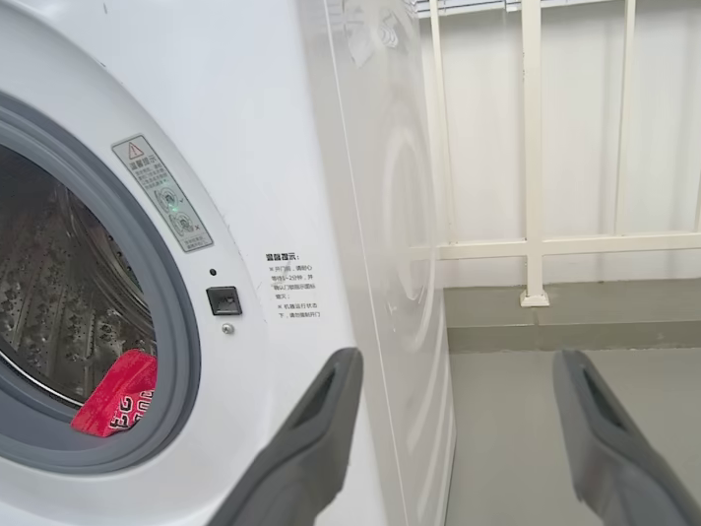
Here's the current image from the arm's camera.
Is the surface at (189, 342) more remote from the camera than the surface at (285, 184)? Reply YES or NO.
YES
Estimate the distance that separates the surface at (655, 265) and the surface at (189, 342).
1317 mm
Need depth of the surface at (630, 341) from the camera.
1078 mm
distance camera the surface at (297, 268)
332 mm
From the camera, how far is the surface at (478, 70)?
1246 mm
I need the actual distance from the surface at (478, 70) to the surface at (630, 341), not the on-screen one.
781 mm
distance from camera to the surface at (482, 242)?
1293 mm
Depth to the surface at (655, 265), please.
1266 mm
